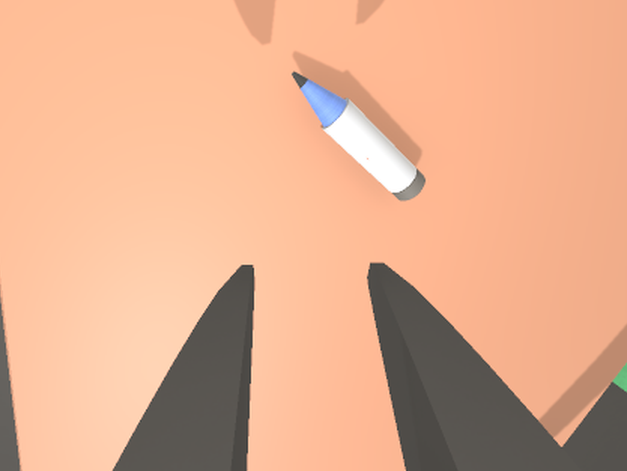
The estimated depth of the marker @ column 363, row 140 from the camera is 177 mm.
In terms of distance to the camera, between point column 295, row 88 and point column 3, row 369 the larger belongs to point column 3, row 369.
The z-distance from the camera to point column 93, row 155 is 156 mm.
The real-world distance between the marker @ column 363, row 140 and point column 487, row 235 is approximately 128 mm.
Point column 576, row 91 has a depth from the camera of 226 mm.
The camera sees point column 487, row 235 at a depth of 251 mm.
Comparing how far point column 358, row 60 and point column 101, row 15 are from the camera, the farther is point column 358, row 60.
